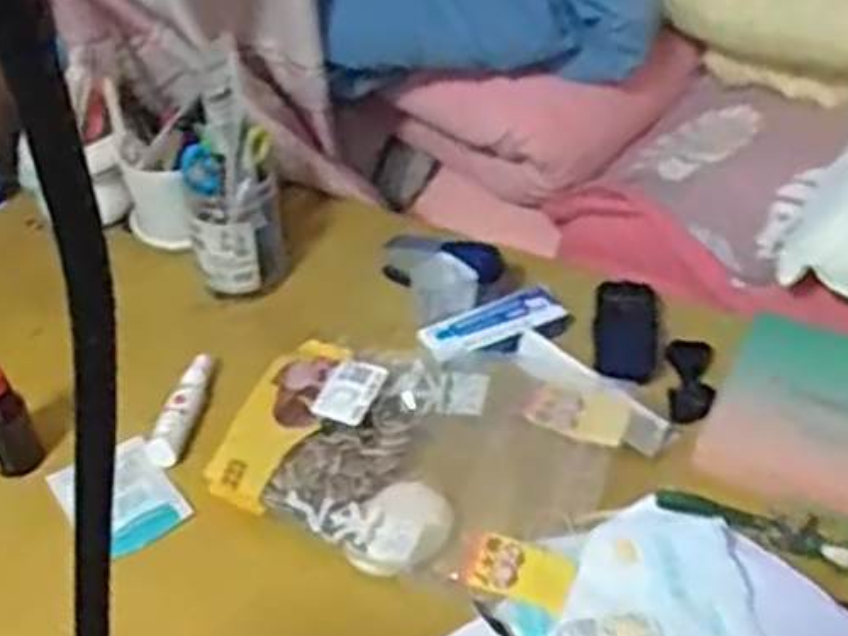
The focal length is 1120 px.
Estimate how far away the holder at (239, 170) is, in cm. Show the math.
Endpoints: (213, 46), (254, 296)
Real size ≈ 22.6 cm
Size in pixels = √((254 − 213)² + (296 − 46)²) = 253 px
Distance from the camera = focal length × real size ÷ size in pixels = 1120 × 22.6 ÷ 253 = 100.0 cm
